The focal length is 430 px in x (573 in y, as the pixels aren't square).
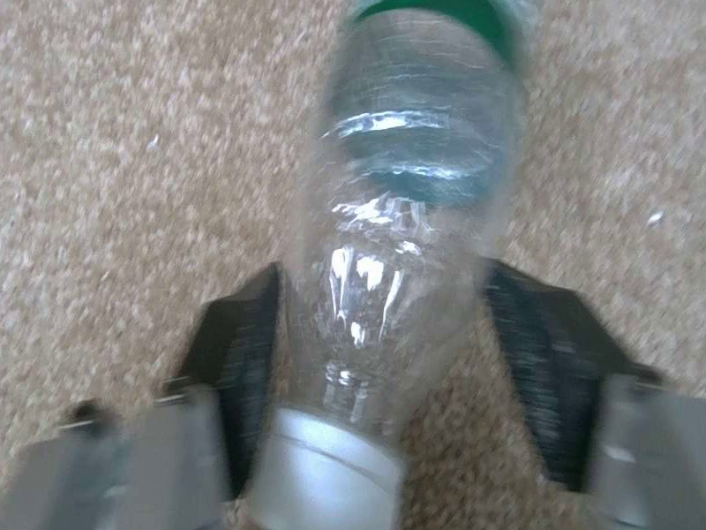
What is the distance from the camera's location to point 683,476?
68 mm

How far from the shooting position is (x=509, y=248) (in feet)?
0.52

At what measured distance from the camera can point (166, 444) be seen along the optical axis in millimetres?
73

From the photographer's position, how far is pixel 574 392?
8.8 centimetres

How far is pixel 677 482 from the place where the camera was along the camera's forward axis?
0.07m

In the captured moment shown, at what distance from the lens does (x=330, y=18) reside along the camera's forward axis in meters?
0.20

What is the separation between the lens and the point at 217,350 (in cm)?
9.3

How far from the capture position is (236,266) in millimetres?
160
